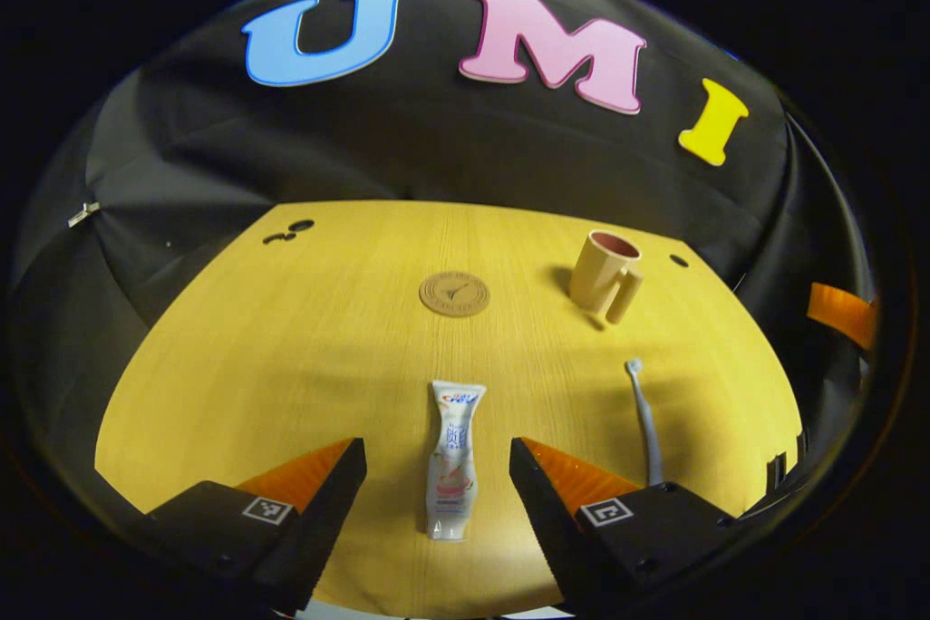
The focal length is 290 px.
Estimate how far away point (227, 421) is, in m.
0.203
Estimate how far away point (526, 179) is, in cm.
51.8
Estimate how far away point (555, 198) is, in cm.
54.8
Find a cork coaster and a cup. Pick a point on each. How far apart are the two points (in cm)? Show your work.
Cork coaster: pixel (455, 294), depth ≈ 36.4 cm
Cup: pixel (605, 278), depth ≈ 31.9 cm
Gap in the image plane ≈ 18.7 cm
Depth gap = 36.4 - 31.9 = 4.5 cm
Distance = √(gap in the image plane² + depth gap²) = √(18.7² + 4.5²) = 19.2 cm
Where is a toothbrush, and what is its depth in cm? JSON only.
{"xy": [636, 362], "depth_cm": 29.0}
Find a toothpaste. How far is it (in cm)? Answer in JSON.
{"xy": [451, 484], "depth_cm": 17.7}
